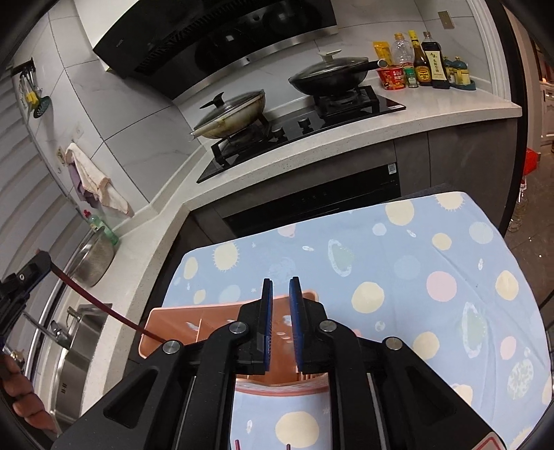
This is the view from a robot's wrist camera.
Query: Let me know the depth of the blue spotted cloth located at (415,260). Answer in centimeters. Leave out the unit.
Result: 26.5
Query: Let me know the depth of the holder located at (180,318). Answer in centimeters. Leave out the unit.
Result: 20.2
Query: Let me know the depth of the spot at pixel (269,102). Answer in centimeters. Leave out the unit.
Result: 94.3
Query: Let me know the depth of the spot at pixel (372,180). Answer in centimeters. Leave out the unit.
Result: 58.8
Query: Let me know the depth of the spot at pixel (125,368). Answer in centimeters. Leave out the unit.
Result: 30.4
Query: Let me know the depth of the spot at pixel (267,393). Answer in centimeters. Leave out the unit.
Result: 21.4
